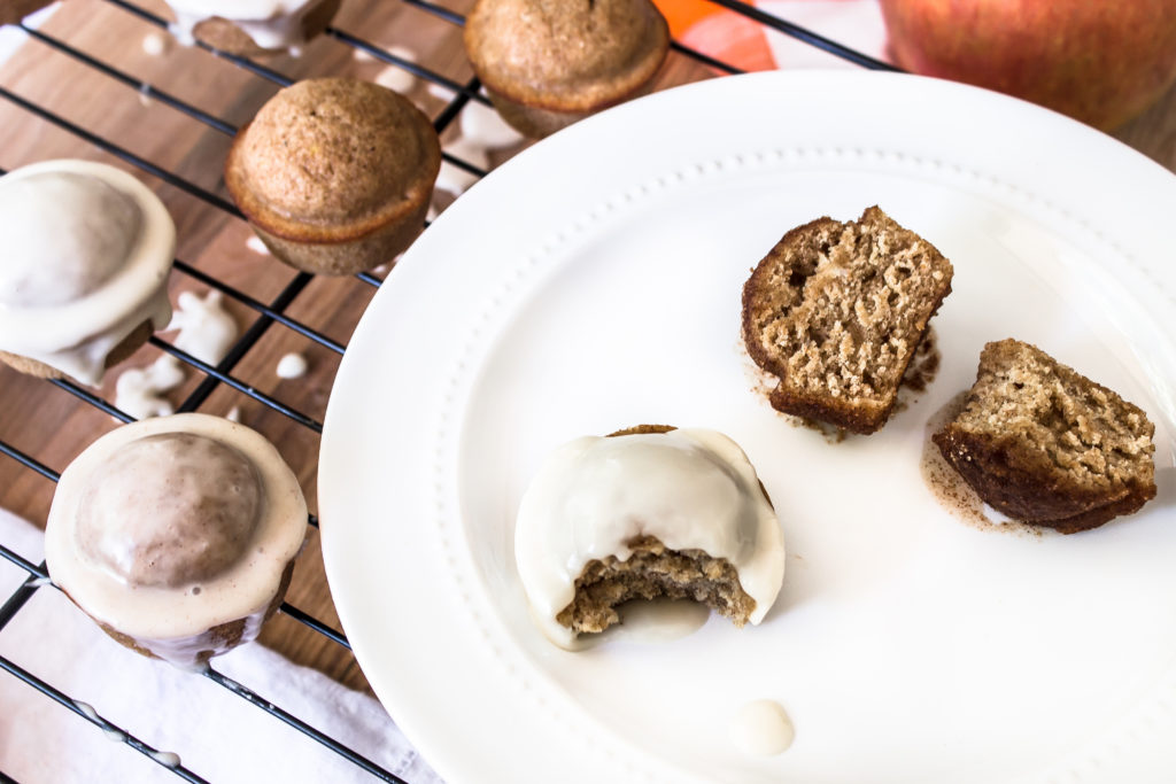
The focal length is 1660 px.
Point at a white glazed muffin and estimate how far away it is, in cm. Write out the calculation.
Location: (647, 529)
Endpoints: (516, 543), (774, 518)
Size in the image = sqrt((774 - 516)^2 + (543 - 518)^2) = 259 px
True size: about 5.0 cm
Depth = focal length * true size / size in the image = 1660 * 5.0 / 259 = 32.0 cm
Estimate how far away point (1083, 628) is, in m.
0.321
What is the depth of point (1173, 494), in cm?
32.7
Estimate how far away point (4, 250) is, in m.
0.337
